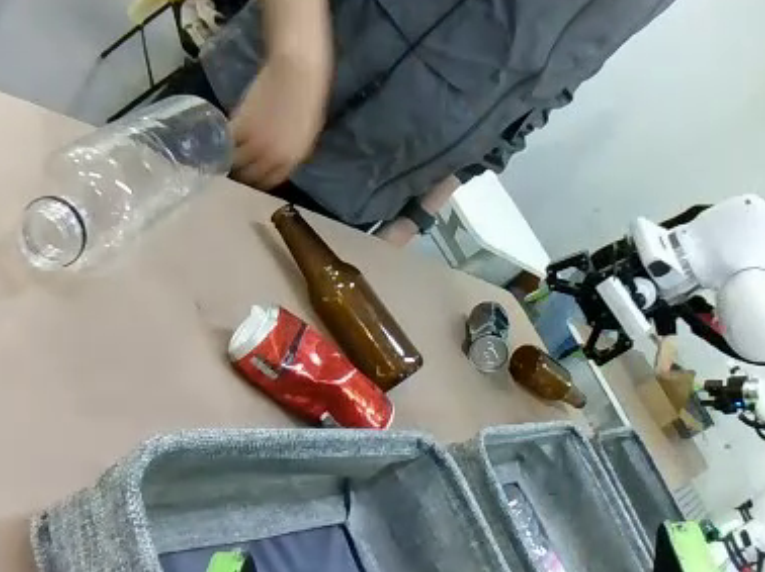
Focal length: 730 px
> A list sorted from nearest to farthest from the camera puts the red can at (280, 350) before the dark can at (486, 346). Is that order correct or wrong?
correct
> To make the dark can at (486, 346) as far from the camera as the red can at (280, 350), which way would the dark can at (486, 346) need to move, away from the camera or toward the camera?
toward the camera
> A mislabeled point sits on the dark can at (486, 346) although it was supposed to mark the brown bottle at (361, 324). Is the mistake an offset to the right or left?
right
